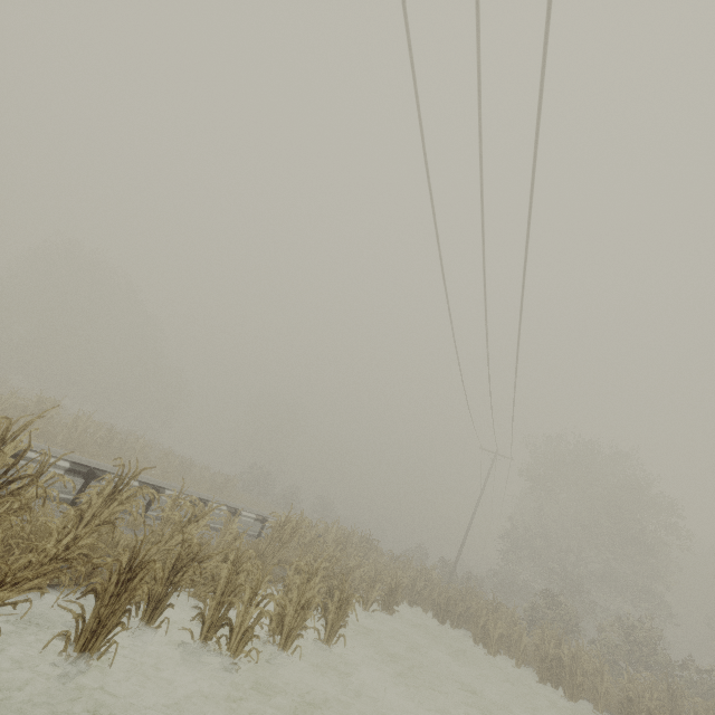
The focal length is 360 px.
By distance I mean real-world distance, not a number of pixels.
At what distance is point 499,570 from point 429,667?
26.4 metres

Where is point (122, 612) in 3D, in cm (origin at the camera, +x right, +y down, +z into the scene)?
(-293, 318, 445)

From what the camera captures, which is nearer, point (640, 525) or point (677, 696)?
point (677, 696)

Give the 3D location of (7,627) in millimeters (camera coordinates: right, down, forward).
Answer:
(-4378, 3373, 4469)

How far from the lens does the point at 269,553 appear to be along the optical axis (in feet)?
34.8

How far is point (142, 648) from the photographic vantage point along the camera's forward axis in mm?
5727

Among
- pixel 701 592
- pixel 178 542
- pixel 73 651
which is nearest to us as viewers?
pixel 73 651

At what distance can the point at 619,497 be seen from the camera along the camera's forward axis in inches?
1142

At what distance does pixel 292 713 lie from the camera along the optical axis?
5812mm

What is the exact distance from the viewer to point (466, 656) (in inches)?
540

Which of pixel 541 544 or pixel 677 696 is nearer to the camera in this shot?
pixel 677 696

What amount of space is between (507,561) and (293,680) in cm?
3049

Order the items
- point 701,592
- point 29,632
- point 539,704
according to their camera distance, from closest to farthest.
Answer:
point 29,632 → point 539,704 → point 701,592

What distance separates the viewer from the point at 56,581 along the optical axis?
209 inches

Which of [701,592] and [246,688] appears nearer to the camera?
[246,688]

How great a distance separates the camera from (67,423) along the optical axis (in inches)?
667

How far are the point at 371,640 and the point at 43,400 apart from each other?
1713cm

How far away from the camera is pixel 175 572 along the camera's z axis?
5883mm

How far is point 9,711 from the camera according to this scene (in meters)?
3.74
